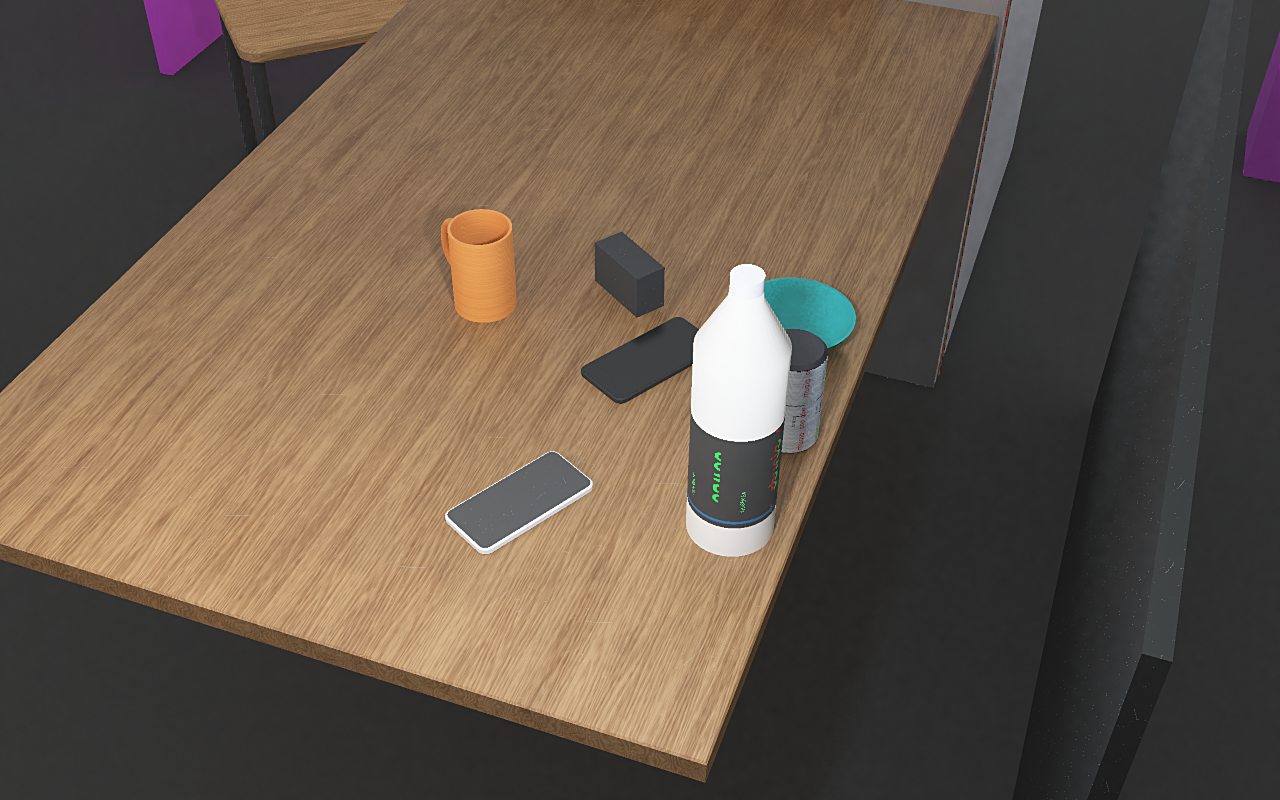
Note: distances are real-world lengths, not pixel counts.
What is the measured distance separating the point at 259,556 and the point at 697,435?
1.465 ft

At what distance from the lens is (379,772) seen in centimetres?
215.1

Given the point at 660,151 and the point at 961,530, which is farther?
the point at 961,530

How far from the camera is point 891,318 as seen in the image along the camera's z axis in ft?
8.927

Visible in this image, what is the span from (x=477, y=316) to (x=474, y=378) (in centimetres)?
10.0

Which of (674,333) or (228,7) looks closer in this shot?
(674,333)

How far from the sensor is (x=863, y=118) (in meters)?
2.053

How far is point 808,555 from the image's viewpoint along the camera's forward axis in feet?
8.121

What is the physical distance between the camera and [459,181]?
1.926 meters

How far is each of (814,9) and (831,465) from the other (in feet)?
2.643

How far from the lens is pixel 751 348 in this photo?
128.0 cm

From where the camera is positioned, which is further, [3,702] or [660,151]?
[3,702]

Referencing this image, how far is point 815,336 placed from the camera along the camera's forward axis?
1.503 metres

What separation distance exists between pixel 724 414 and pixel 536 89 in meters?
0.934

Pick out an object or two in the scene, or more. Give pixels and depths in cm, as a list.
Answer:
- mug (481,265): 165.3 cm
- bottle (737,420): 132.1 cm

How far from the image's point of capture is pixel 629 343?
5.478 feet

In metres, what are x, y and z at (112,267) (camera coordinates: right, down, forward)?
(-1.094, -0.275, 3.054)

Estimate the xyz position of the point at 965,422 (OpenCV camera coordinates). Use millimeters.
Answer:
(602, 42, 2725)
